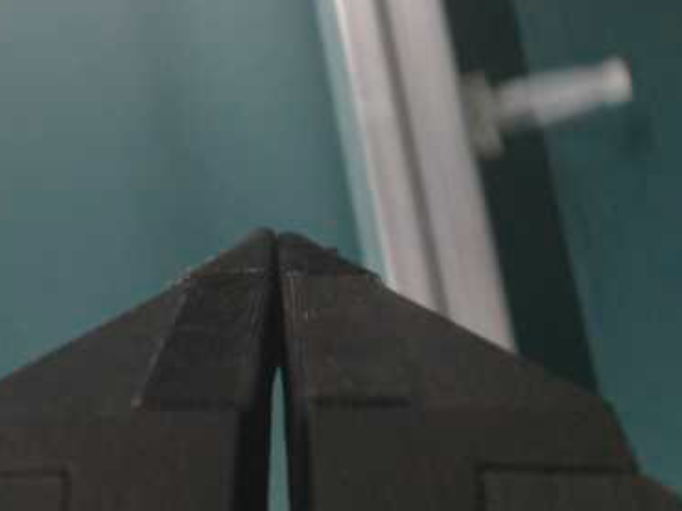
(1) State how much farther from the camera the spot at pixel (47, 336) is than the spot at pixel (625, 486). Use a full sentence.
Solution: The extra depth of the spot at pixel (47, 336) over the spot at pixel (625, 486) is 31.4 centimeters.
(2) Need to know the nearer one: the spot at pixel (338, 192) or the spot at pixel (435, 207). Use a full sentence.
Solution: For the spot at pixel (338, 192) versus the spot at pixel (435, 207), closer to the camera is the spot at pixel (435, 207).
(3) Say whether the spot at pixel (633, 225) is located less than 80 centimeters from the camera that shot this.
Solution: Yes
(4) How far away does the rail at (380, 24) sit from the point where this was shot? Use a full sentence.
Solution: The distance between the camera and the rail at (380, 24) comes out to 34.0 centimeters.
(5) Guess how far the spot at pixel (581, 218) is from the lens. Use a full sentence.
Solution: The distance from the camera to the spot at pixel (581, 218) is 37.2 centimeters.
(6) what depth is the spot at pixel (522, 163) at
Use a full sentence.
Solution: The spot at pixel (522, 163) appears at a camera distance of 37.6 centimeters.
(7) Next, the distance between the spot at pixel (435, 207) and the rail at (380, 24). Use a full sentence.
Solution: The spot at pixel (435, 207) and the rail at (380, 24) sit about 5.5 centimeters from each other.
